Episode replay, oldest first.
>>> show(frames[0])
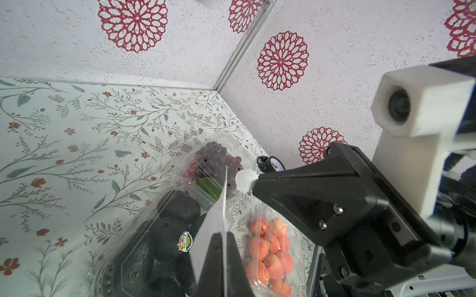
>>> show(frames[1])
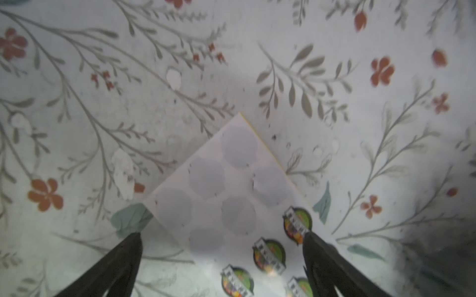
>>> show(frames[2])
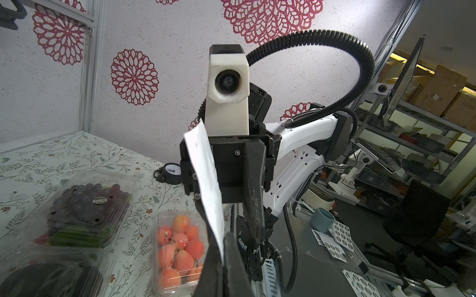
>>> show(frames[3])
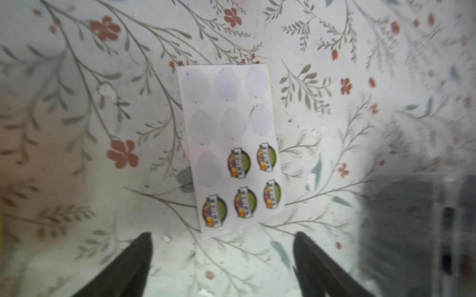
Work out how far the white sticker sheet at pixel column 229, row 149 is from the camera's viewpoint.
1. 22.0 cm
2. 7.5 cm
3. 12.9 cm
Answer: 3.
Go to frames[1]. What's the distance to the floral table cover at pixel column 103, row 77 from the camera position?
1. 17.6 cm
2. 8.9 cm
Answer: 2.
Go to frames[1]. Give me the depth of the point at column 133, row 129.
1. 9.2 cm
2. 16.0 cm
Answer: 1.
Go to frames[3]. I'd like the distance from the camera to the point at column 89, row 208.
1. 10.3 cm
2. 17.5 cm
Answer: 1.
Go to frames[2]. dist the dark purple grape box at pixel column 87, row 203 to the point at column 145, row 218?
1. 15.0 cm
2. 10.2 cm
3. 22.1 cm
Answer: 1.
